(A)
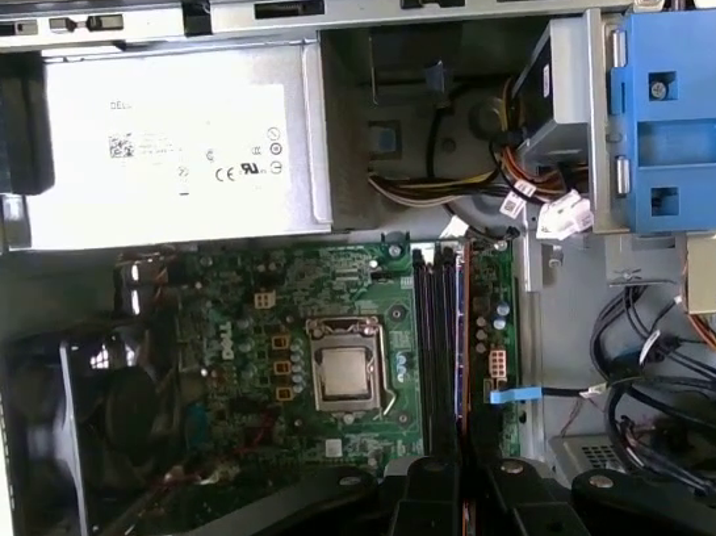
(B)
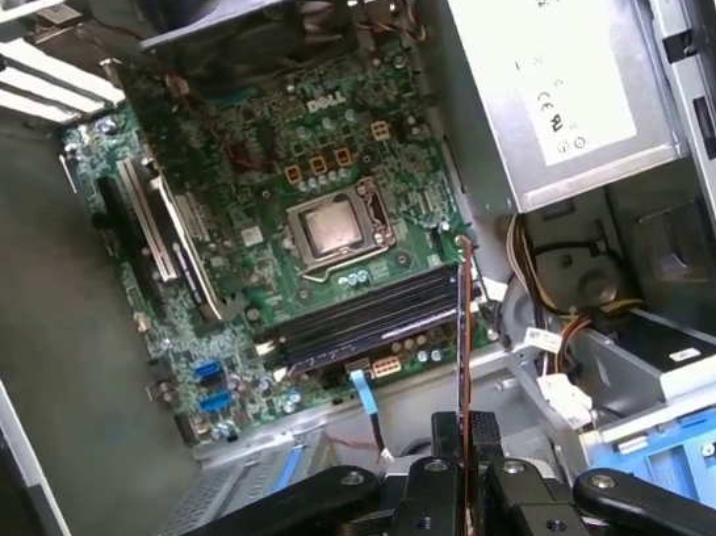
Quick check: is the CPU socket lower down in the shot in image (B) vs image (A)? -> No
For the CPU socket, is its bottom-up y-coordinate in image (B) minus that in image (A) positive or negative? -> Positive
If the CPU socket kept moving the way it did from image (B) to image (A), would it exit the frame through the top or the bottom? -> The bottom
